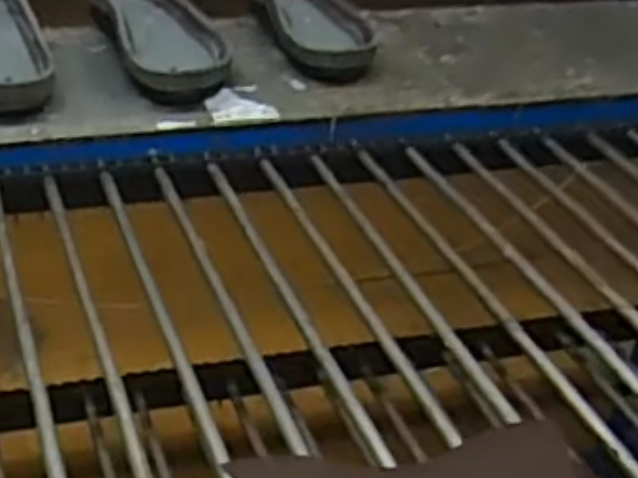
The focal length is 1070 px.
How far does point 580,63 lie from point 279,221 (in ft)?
1.663

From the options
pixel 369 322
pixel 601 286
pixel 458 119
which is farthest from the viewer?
pixel 458 119

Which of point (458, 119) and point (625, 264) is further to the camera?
point (458, 119)

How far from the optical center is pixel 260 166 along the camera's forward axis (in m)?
1.094

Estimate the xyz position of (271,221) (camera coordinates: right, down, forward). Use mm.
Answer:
(-45, -17, 1017)

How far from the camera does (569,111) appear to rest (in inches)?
50.16

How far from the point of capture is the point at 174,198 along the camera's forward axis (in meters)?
1.030

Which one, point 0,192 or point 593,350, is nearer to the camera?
point 593,350

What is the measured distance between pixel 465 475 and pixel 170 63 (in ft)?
2.025

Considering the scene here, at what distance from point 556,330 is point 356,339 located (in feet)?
0.597

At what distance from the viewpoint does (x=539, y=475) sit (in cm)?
76.0

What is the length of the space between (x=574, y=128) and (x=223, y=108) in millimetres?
395

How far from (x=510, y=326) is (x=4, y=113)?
0.552 m

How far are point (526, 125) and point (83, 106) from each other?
1.608 ft

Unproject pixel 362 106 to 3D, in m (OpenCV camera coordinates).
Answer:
(0.047, -0.147, 1.207)

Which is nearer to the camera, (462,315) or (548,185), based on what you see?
(462,315)

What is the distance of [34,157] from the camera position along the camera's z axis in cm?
106.0

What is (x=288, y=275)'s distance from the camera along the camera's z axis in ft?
3.102

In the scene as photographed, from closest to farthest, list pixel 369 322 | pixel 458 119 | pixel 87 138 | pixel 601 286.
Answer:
pixel 369 322, pixel 601 286, pixel 87 138, pixel 458 119

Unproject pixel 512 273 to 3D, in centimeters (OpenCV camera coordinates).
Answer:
(17.4, 3.2, 98.6)

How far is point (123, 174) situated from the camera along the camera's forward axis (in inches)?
41.49

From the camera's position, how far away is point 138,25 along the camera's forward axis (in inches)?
49.34

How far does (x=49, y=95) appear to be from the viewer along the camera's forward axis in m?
1.120
